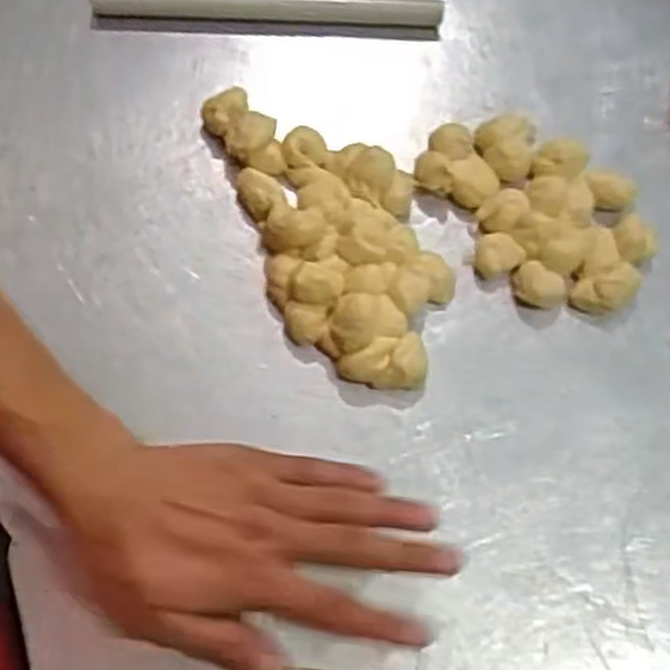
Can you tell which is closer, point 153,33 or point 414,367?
point 414,367

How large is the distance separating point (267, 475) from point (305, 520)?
0.107ft

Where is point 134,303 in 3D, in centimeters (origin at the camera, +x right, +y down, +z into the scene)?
(-13.6, -2.2, 58.2)

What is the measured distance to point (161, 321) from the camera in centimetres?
58.0

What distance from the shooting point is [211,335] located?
580 mm

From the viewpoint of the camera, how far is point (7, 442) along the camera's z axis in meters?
0.425

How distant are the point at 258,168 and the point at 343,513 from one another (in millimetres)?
263

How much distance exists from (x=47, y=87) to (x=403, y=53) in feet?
0.914

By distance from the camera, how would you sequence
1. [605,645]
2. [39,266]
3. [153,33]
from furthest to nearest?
[153,33] → [39,266] → [605,645]

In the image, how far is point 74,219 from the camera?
0.605 m

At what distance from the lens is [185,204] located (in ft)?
2.028

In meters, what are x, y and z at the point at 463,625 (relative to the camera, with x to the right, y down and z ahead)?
(0.074, 0.169, 0.519)

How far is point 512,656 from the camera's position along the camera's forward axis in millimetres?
520

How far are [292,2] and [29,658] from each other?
497 mm

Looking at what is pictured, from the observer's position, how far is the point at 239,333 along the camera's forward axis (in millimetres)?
582

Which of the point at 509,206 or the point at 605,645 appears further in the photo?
the point at 509,206

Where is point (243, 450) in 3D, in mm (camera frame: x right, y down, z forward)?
(-52, 64, 489)

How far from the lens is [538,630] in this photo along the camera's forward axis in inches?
20.68

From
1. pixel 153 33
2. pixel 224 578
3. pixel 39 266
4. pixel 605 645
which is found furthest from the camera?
pixel 153 33

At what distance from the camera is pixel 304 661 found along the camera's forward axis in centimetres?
50.1

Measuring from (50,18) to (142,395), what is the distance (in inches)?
12.80

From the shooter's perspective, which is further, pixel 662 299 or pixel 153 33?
pixel 153 33

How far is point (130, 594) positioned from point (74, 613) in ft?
0.306
